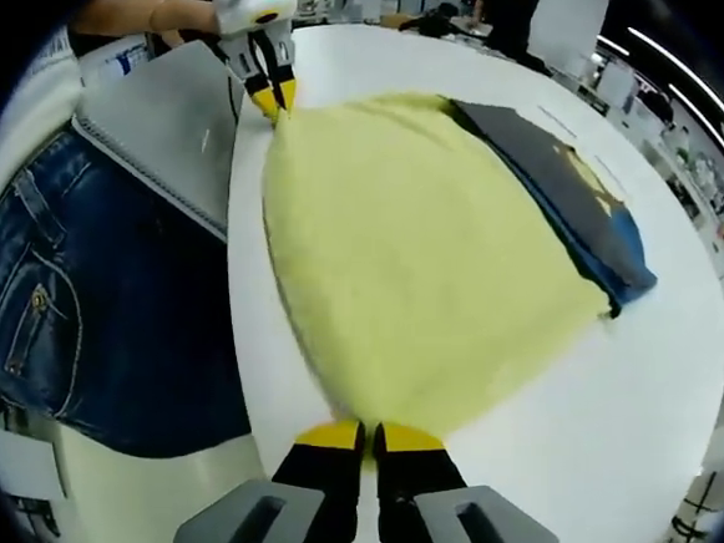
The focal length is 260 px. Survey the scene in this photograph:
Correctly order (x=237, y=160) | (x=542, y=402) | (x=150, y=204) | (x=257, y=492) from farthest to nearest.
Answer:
1. (x=237, y=160)
2. (x=150, y=204)
3. (x=542, y=402)
4. (x=257, y=492)

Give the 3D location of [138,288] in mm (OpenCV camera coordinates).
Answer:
(-160, 7, 140)

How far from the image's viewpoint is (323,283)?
16.0 centimetres

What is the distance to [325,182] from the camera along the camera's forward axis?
0.691 ft

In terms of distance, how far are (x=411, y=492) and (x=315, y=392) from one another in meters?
0.086

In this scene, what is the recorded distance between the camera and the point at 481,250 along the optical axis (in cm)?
17.3

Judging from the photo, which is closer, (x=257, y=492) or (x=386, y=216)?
(x=257, y=492)

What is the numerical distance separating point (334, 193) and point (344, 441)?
0.174m

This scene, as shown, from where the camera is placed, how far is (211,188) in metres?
0.209

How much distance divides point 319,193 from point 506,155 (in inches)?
8.00

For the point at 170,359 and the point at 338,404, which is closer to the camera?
the point at 338,404

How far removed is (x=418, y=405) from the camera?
0.401ft

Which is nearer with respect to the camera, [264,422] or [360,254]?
[264,422]

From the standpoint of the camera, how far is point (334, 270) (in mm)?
165

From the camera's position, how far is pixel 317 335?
0.145 metres

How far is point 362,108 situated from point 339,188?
159 millimetres

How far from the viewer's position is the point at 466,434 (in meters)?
0.114

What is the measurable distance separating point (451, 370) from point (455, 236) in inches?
3.72

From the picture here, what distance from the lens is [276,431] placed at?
11.9 cm

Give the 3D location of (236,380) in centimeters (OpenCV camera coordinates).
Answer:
(-14.4, 12.0, 25.7)

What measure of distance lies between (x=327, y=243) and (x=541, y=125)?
0.421 m

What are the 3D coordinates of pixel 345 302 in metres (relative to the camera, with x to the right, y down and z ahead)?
(-0.009, 0.018, 0.154)

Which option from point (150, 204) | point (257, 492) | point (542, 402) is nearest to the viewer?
point (257, 492)
